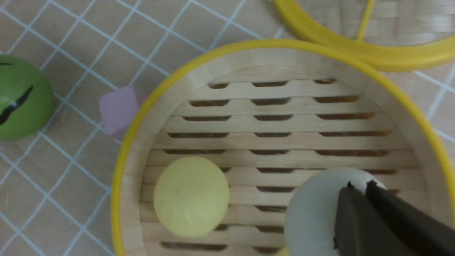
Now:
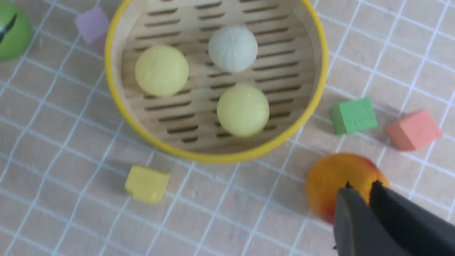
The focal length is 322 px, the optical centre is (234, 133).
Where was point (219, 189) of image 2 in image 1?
out of view
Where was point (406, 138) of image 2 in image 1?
out of view
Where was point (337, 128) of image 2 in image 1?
out of view
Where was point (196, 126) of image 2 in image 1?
out of view
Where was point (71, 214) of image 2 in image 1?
out of view
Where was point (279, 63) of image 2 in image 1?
hidden
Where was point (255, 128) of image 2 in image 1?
out of view
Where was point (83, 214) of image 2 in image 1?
out of view
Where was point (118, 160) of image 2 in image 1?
out of view
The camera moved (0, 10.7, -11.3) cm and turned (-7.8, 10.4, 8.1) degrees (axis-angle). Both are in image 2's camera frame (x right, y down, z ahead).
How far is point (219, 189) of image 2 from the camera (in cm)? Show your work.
Match in image 1: out of view, so can't triangulate
Depth ~ 37.0 cm
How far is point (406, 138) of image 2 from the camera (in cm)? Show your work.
Match in image 1: out of view, so can't triangulate
Depth ~ 34.2 cm
